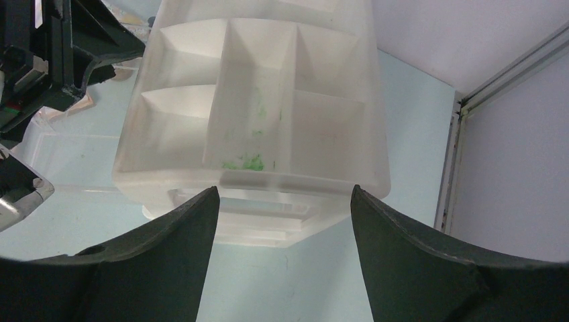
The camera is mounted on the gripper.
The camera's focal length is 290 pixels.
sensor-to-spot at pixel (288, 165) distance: 0.170 meters
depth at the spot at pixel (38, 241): 0.344 meters
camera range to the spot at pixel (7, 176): 0.136 meters
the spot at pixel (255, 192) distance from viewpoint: 0.162 meters
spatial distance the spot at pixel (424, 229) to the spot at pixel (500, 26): 0.574 meters
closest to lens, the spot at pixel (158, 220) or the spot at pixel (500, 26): The spot at pixel (158, 220)
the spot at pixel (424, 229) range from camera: 0.092 meters
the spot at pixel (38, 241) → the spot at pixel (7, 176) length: 0.280 meters
